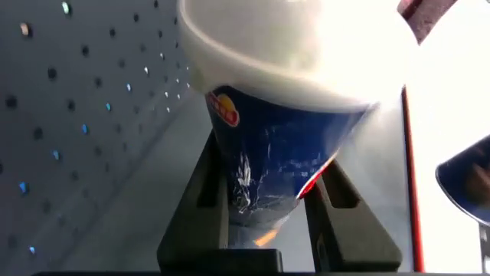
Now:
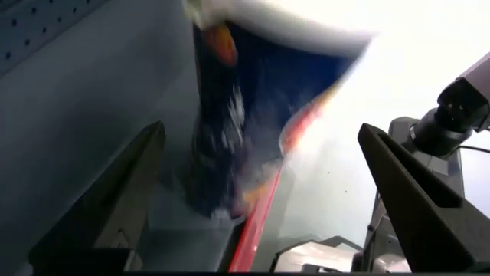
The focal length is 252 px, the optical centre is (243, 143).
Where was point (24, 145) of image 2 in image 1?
out of view
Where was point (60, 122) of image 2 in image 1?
out of view
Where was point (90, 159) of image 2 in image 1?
out of view
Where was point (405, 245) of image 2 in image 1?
on the gripper
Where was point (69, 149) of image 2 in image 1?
out of view
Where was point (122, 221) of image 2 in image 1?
on the gripper
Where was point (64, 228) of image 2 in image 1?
on the gripper
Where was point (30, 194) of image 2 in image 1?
out of view
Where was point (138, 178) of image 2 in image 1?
on the gripper
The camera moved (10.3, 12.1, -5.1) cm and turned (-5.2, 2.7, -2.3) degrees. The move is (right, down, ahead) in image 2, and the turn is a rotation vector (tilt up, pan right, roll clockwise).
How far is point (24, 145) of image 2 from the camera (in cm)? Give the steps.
Same point in image 1: out of view, so can't triangulate
Depth by eye ≈ 23.9 cm
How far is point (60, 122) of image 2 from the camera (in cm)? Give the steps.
Same point in image 1: out of view, so can't triangulate
Depth by eye ≈ 25.6 cm
